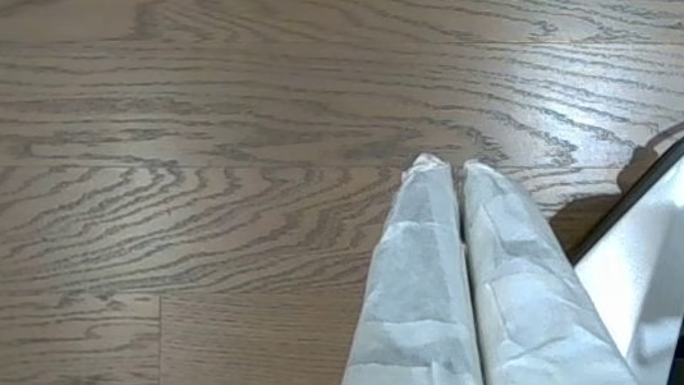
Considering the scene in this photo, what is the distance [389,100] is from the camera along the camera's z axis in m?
0.86

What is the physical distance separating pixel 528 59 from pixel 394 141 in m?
0.16

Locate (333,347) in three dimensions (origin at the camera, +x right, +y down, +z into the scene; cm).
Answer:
(-0.9, 15.9, 83.7)

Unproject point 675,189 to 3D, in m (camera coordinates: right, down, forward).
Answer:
(0.240, -0.001, 0.586)

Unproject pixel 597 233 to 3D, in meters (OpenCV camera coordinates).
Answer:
(0.187, 0.031, 0.598)

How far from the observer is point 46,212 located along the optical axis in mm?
869

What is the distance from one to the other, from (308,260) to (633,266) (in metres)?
0.36

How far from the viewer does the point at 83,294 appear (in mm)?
858

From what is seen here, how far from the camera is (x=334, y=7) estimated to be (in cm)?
87.0

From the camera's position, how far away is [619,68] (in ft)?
2.77

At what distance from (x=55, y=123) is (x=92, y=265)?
0.15m

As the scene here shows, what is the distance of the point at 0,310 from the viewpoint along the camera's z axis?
33.91 inches

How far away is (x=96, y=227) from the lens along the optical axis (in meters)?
0.86

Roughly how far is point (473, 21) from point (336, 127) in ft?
0.58

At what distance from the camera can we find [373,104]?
85.9 centimetres

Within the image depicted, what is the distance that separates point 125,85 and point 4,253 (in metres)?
0.21

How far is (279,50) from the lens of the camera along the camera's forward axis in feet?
2.86

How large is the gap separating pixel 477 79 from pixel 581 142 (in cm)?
12.4
